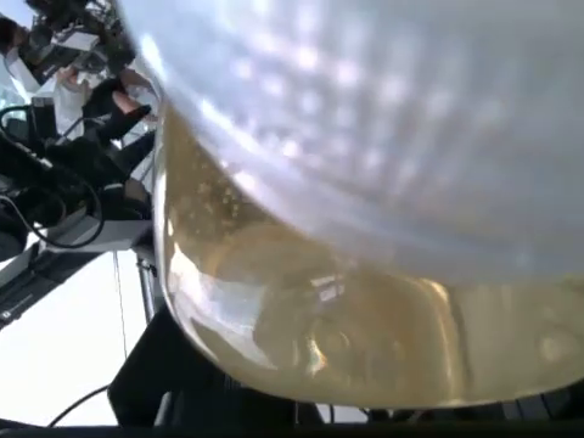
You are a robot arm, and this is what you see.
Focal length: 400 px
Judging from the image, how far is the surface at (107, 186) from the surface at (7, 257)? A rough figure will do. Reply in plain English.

Straight-line distance, the surface at (107, 186) to the surface at (7, 257): 0.17 meters.

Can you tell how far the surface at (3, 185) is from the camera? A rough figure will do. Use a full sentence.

Along the camera's viewing axis, the surface at (3, 185) is 0.54 meters out.

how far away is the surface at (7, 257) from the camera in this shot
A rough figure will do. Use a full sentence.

Judging by eye, the surface at (7, 257) is 0.59 meters from the camera.

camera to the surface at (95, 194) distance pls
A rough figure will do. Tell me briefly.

The depth at the surface at (95, 194) is 0.59 meters.

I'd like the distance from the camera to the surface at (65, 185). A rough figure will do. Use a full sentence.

In camera coordinates, the surface at (65, 185) has a depth of 0.57 meters.

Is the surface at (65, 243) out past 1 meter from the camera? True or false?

false

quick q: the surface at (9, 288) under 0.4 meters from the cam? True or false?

false

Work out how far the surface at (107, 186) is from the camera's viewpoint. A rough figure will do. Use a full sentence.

The surface at (107, 186) has a depth from the camera of 0.60 meters.

